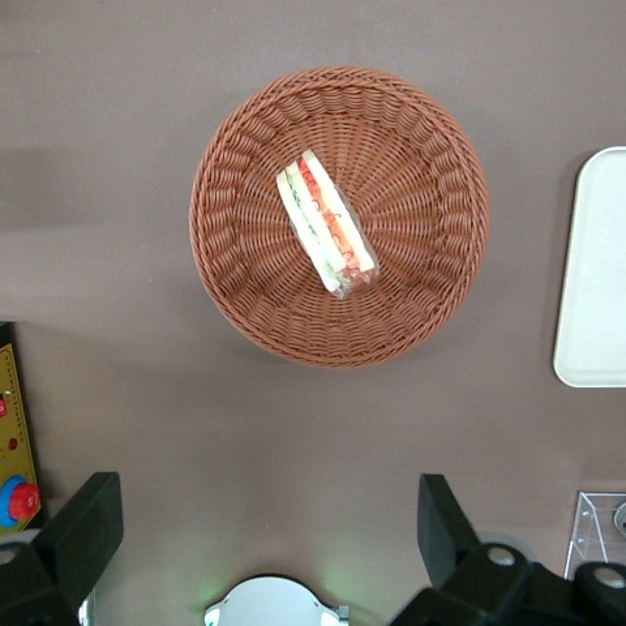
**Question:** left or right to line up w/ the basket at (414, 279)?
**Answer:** Right

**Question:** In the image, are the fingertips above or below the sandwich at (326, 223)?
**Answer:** Below

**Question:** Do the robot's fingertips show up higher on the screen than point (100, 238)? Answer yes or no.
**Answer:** No

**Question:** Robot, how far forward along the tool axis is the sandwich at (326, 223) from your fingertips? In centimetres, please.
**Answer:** 31.4 centimeters

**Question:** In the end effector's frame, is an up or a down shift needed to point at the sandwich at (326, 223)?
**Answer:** Up

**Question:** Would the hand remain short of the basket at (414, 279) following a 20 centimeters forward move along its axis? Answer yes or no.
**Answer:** Yes

